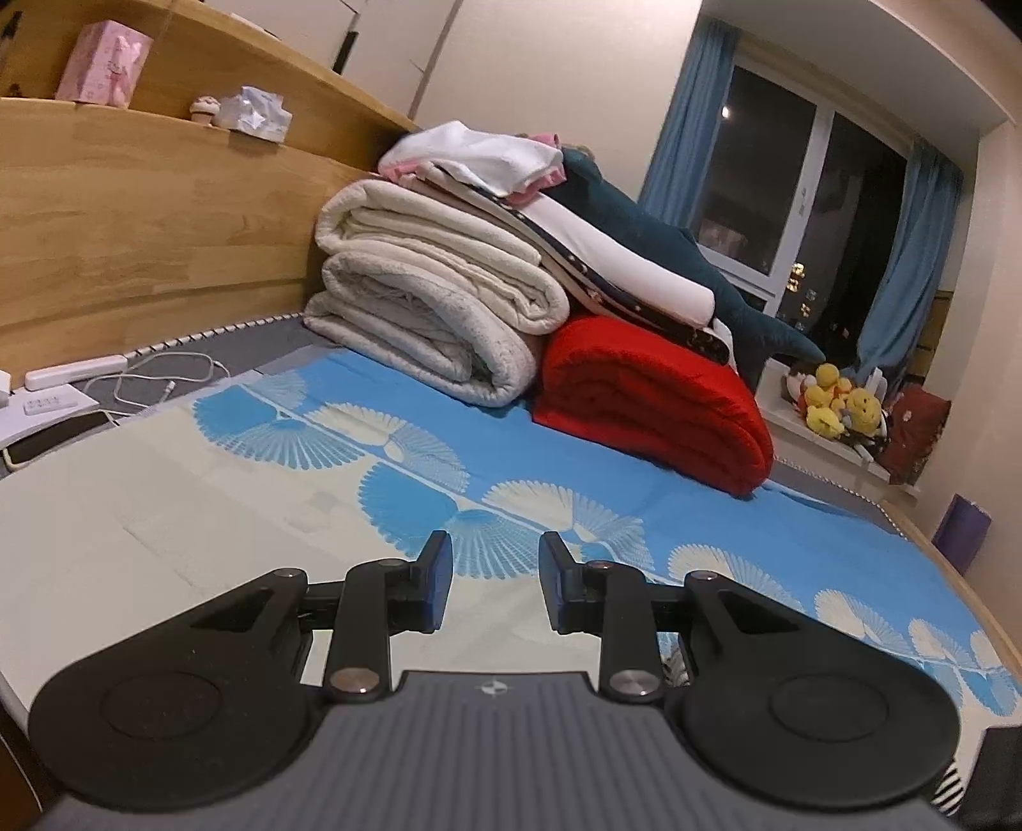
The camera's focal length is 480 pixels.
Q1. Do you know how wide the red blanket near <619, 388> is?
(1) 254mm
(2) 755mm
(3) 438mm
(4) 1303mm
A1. 1

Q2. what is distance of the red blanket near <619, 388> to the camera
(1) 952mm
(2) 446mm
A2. 1

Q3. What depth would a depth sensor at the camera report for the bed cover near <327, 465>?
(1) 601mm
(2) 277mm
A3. 1

